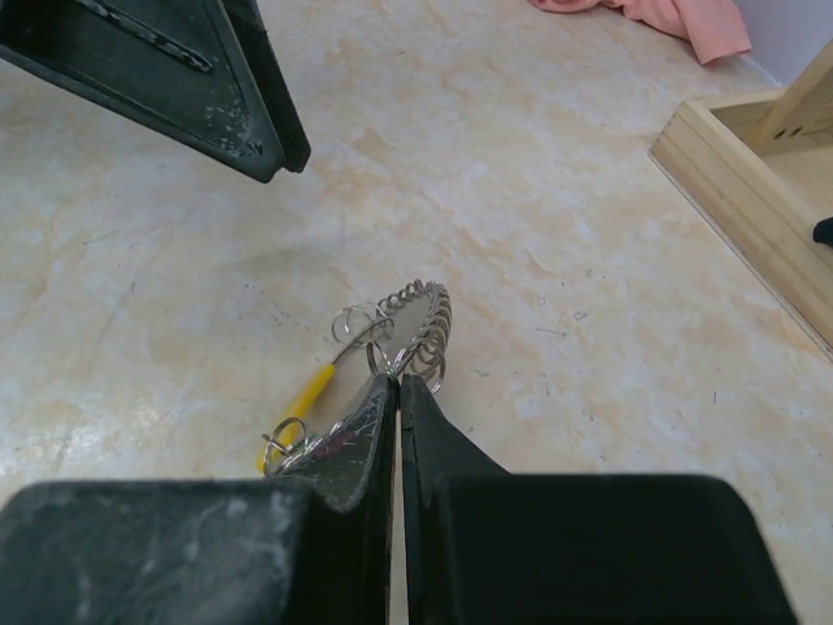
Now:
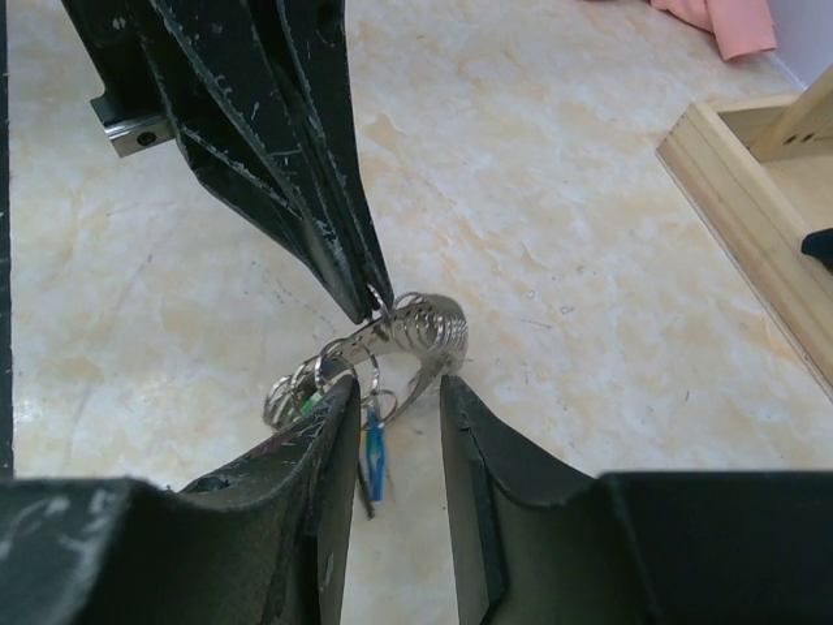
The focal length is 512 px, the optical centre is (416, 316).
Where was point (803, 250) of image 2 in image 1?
[815, 239]
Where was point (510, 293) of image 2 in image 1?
[520, 302]
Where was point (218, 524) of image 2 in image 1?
on the gripper
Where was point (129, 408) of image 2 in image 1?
[116, 451]
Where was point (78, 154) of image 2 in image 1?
[50, 182]
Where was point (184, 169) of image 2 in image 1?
[165, 193]
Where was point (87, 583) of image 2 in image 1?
on the gripper
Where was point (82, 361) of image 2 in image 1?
[61, 402]
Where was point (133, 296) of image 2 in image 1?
[116, 328]
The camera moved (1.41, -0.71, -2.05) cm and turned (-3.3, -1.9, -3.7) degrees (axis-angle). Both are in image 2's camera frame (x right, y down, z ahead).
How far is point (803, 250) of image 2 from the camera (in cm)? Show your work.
Same point in image 1: (815, 239)
Lens distortion: small
Corrected for the turn = (815, 239) rotated by (3.3, 1.9, 3.7) degrees = (852, 234)
Disparity in x = 852 - 803 = 49 px
Pixels from centre = 852 - 416 = 436 px
Depth = (focal length * move right - pixels from centre * move ahead) / disparity = (512 * 1.41 - 436 * (-2.05)) / 49 = (721.92 - (-893.8)) / 49 = 1615.72 / 49 = 33.0 cm
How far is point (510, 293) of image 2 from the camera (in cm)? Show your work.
Same point in image 1: (520, 302)
Lens distortion: small
Corrected for the turn = (520, 302) rotated by (3.3, 1.9, 3.7) degrees = (540, 280)
Disparity in x = 540 - 510 = 30 px
Pixels from centre = 540 - 416 = 124 px
Depth = (focal length * move right - pixels from centre * move ahead) / disparity = (512 * 1.41 - 124 * (-2.05)) / 30 = (721.92 - (-254.2)) / 30 = 976.12 / 30 = 32.5 cm
